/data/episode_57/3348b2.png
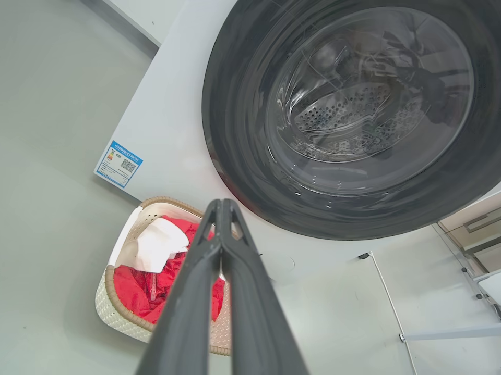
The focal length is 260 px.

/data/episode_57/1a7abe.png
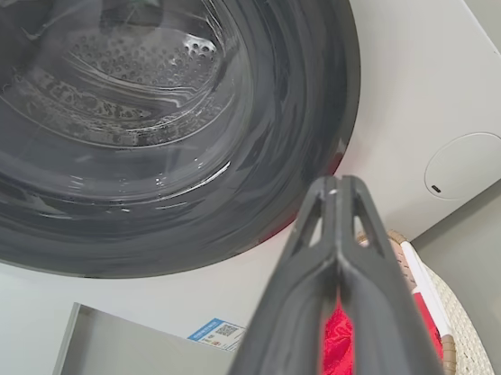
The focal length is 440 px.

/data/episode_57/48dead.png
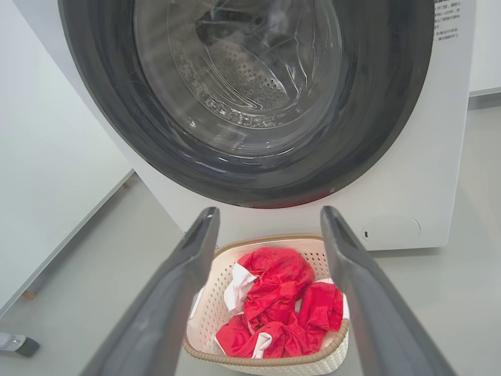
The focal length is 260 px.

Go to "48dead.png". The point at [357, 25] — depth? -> Around 32.8 centimeters.
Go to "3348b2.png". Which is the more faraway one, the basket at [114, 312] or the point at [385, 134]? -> The point at [385, 134].
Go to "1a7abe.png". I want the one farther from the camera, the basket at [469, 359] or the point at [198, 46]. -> The point at [198, 46].
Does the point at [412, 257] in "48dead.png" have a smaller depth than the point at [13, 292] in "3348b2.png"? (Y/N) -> N.
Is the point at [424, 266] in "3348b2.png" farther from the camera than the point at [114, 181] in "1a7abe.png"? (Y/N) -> Y.
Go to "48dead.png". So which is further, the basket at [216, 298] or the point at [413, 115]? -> The basket at [216, 298].
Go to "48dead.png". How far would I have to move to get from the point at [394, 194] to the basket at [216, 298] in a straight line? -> Around 42.1 centimeters.
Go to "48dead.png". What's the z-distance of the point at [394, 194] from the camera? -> Around 46.0 centimeters.
